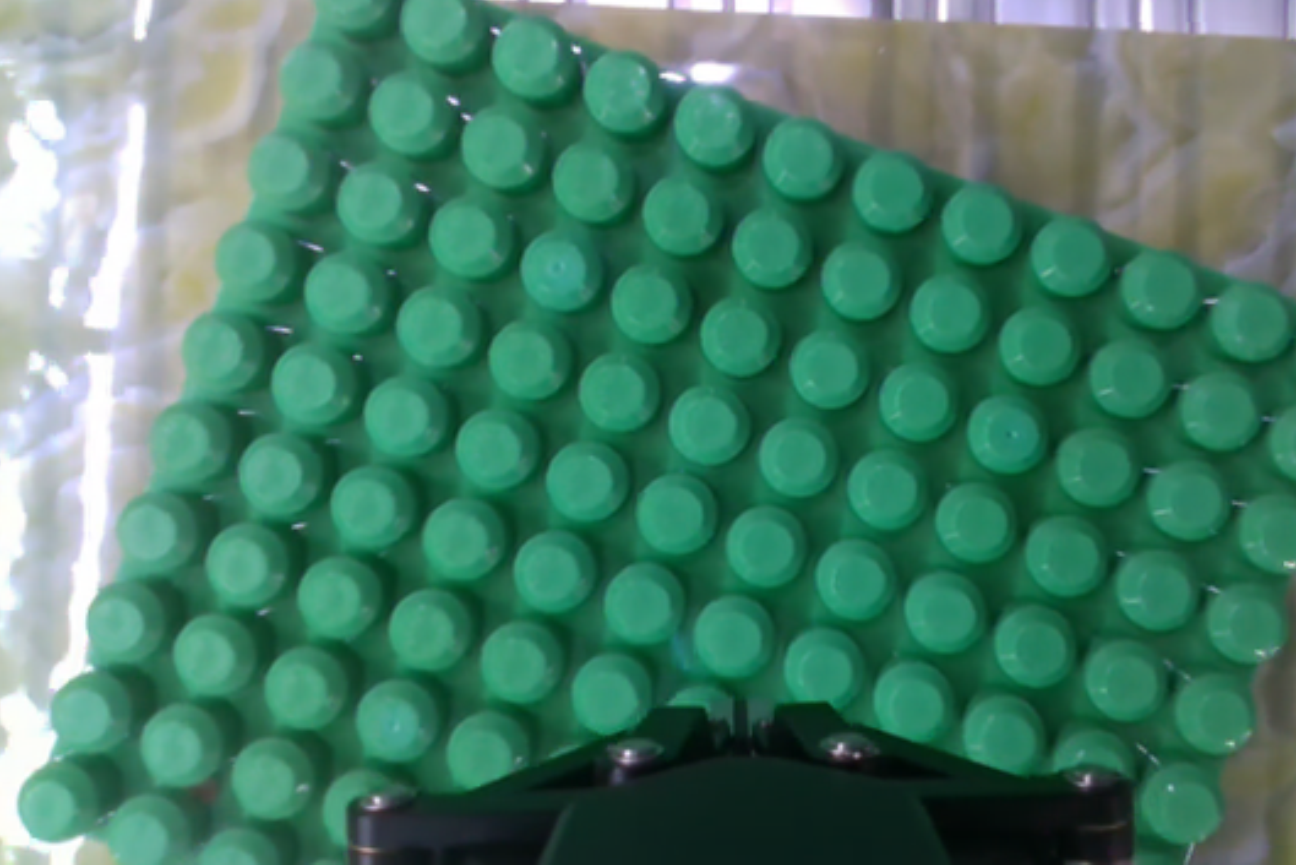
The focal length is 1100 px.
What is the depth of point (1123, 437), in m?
0.373
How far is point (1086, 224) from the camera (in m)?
0.372
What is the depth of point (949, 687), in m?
0.369
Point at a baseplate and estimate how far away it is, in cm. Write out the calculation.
Position in the image: (687, 412)
Opposite edges: (184, 389), (1218, 763)
Span in the image = sqrt((1218 - 184)^2 + (763 - 389)^2) = 1100 px
True span ≈ 37.0 cm
Distance from the camera = focal length * true span / span in the image = 1100 * 37.0 / 1100 = 37.0 cm
